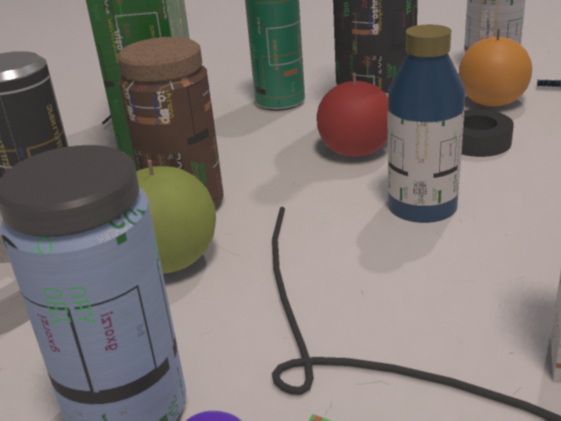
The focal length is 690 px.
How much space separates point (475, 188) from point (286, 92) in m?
0.235

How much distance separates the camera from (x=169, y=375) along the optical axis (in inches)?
13.41

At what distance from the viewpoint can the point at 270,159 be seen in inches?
24.17

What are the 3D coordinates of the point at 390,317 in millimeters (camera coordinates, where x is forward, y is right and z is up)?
(417, 67, -65)

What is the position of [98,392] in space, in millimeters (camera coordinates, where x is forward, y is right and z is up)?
(319, -83, -84)

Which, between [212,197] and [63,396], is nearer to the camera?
[63,396]

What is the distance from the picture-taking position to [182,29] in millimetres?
635

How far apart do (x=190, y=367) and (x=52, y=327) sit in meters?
0.111

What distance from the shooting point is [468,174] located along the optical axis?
0.563 metres

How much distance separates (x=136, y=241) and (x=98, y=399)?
0.081m

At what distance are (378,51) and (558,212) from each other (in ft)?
0.686

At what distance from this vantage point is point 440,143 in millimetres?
472

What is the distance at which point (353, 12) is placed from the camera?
59.1cm

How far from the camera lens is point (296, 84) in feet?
2.284

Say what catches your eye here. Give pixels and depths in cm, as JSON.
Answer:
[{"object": "bolt", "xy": [559, 83], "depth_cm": 69.8}, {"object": "jar", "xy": [170, 109], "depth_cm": 48.0}, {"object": "bottle", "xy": [425, 129], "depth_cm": 46.6}]

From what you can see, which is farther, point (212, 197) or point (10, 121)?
point (212, 197)

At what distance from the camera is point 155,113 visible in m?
0.481
